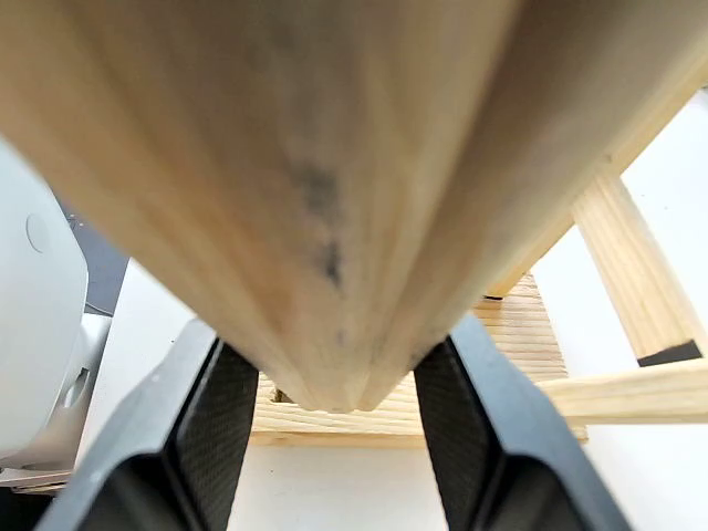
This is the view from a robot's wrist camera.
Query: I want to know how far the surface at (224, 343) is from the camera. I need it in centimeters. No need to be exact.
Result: approx. 7 cm
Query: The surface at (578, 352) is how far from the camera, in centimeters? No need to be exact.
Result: approx. 26 cm
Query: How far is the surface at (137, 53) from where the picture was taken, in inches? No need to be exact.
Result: approx. 1 in
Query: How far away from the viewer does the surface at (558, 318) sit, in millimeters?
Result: approx. 280 mm
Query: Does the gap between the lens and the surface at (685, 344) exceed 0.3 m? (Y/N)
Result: N
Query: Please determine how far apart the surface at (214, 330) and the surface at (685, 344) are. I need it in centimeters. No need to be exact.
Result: approx. 17 cm
